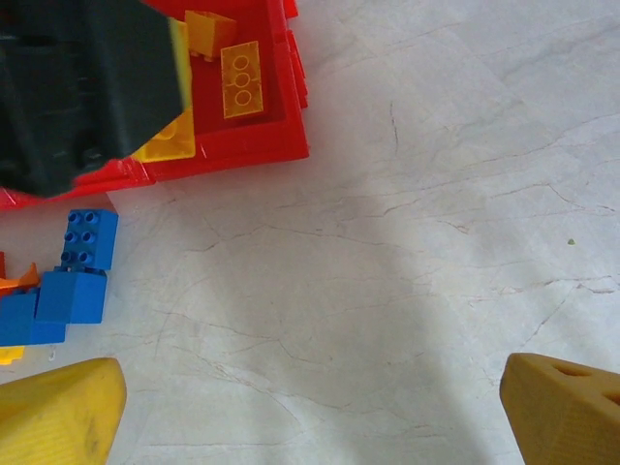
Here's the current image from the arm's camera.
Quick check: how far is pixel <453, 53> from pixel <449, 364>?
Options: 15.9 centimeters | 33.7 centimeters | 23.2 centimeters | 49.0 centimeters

23.2 centimeters

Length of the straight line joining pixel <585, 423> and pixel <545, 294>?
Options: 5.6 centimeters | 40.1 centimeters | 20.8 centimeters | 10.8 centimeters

20.8 centimeters

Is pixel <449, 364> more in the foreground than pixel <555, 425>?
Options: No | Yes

No

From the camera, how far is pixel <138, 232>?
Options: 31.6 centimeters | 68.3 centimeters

31.6 centimeters

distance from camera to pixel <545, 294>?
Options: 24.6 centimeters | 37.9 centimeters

24.6 centimeters

